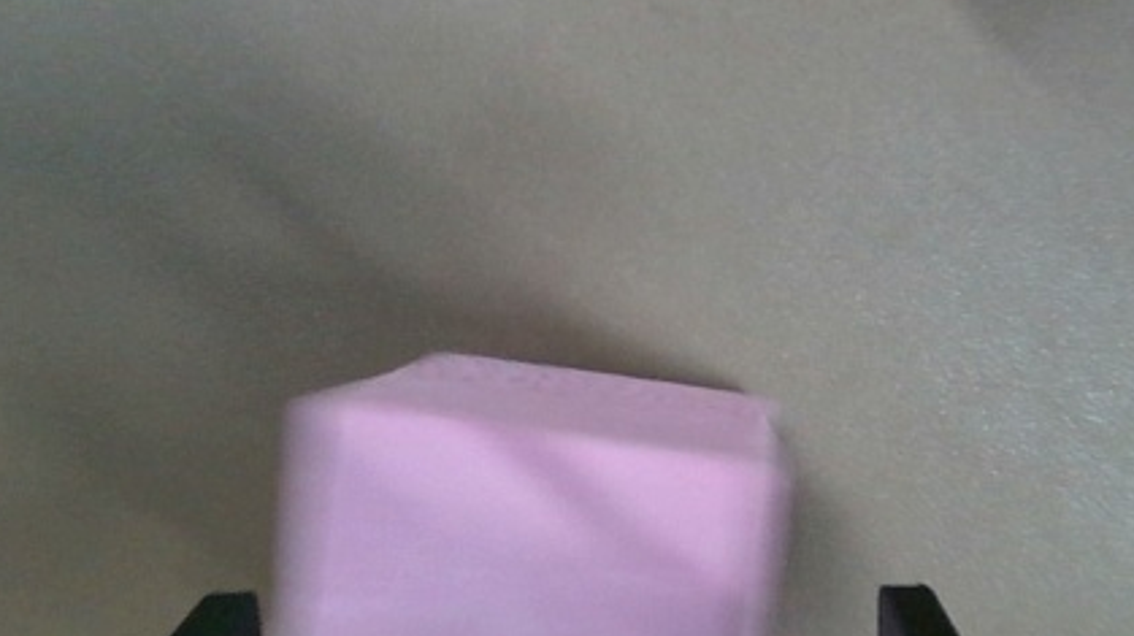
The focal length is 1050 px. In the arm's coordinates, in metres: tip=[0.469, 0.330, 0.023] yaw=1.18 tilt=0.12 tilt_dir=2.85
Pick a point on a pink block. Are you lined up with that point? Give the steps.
Pink block: at (529, 610)
Where the gripper would land: (573, 602)
Error right in the picture: about -0.004 m
Error up in the picture: about 0.011 m
Picture right, in the arm's axes = (cos(yaw), sin(yaw)) = (cos(1.18), sin(1.18)) = (0.381, 0.925)
Picture up, in the arm's axes = (-sin(yaw), cos(yaw)) = (-0.925, 0.381)
Move = error right * picture right + error up * picture up = -0.004 * (0.381, 0.925) + 0.011 * (-0.925, 0.381) = (-0.012, 0.000) m
New position = tip + move = (0.469, 0.330) + (-0.012, 0.000) = (0.457, 0.330) m
Length of the move = sqrt((-0.012)^2 + 0.000^2) = 0.012 m
Lined up (within 0.02 m)? 0.012 < 0.02, so yes
